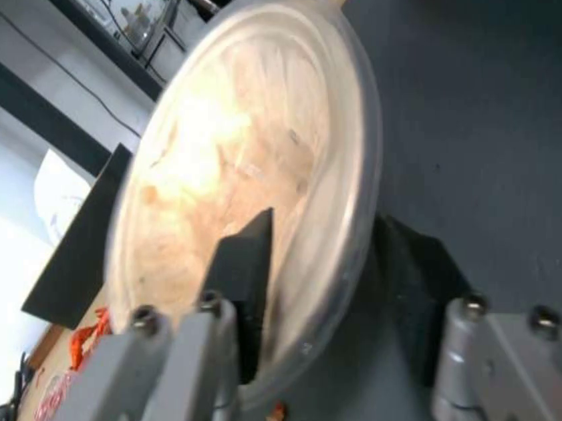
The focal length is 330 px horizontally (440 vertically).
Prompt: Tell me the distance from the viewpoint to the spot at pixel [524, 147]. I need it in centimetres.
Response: Approximately 12.0 centimetres

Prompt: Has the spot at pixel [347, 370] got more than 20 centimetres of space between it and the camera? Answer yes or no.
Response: No

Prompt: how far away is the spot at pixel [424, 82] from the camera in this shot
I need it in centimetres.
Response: Approximately 17.5 centimetres

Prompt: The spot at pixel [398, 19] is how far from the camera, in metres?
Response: Approximately 0.219 metres

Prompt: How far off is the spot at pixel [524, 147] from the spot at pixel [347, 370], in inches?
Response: Approximately 3.9 inches

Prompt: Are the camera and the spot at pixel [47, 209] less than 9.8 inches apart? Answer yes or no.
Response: No

